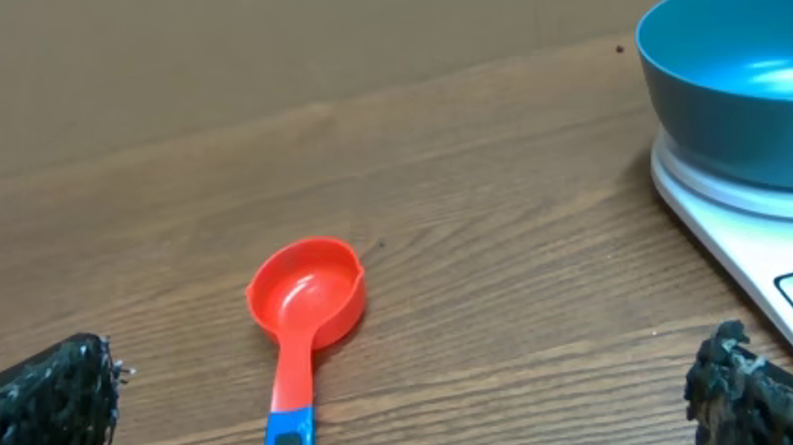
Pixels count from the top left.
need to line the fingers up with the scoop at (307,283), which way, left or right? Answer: Should be left.
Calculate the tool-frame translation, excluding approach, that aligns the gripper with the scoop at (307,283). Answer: Go 62 mm left and 154 mm down.
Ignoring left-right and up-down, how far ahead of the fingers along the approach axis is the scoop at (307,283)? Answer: 219 mm along the approach axis.
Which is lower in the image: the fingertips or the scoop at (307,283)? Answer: The fingertips are lower in the image.
